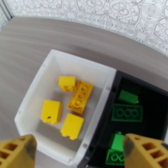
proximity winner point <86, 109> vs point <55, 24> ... point <86, 109>
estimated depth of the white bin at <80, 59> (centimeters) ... 19
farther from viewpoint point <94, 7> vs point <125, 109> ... point <94, 7>
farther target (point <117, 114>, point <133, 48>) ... point <133, 48>
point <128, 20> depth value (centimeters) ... 28
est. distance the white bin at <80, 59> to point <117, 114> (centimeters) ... 12
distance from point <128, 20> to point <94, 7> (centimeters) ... 11
